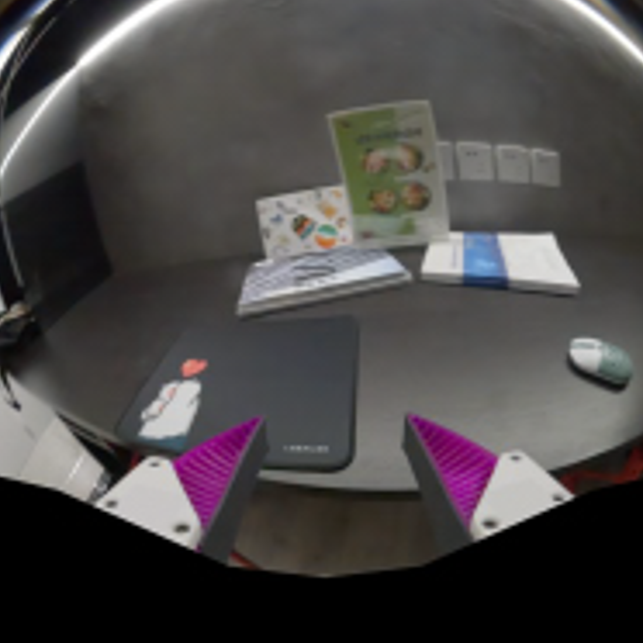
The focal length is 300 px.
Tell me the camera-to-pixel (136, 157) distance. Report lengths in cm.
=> The camera is 68.1 cm from pixel (136, 157).
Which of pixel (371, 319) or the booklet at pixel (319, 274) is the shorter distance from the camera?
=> pixel (371, 319)
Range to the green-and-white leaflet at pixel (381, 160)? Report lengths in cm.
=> Around 54.2 cm.
